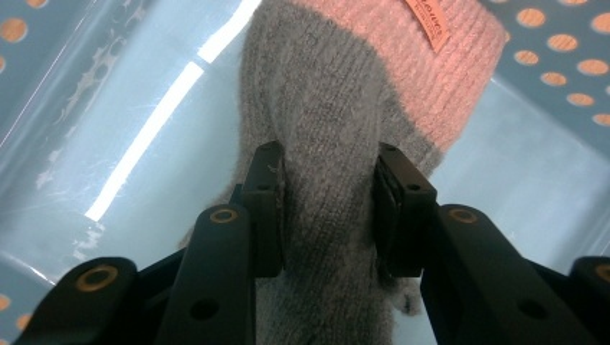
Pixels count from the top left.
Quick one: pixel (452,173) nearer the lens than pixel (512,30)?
No.

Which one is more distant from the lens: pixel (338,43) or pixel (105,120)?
Pixel (105,120).

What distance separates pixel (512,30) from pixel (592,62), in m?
0.029 m.

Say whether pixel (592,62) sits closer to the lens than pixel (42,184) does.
Yes.

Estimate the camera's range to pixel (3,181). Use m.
0.134 m.

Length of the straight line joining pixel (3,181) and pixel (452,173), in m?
0.203 m.

